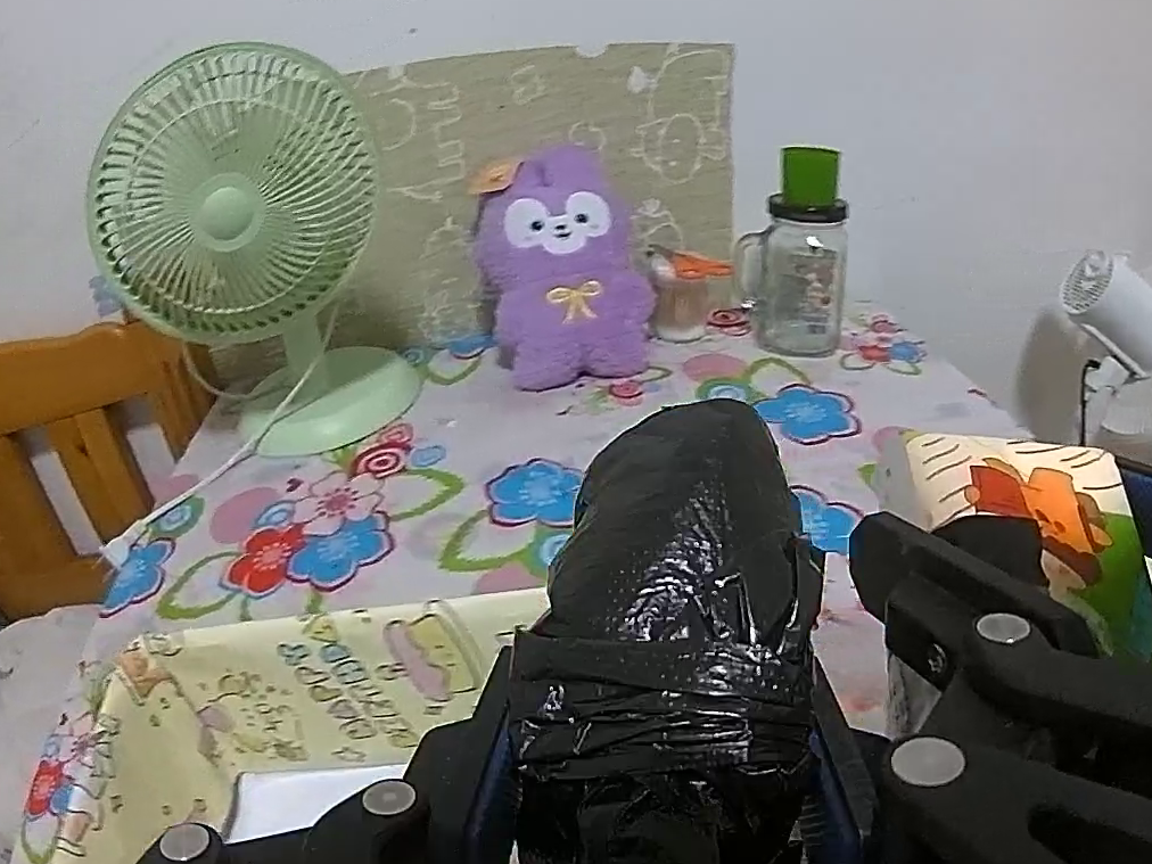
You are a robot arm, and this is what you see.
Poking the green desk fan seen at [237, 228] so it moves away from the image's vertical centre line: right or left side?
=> Right
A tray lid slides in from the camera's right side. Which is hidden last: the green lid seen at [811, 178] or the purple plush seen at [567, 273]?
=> The purple plush
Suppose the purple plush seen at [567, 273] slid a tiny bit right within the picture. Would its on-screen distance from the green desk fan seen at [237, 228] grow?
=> Yes
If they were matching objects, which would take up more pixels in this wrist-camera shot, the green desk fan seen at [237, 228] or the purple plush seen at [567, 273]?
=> The green desk fan
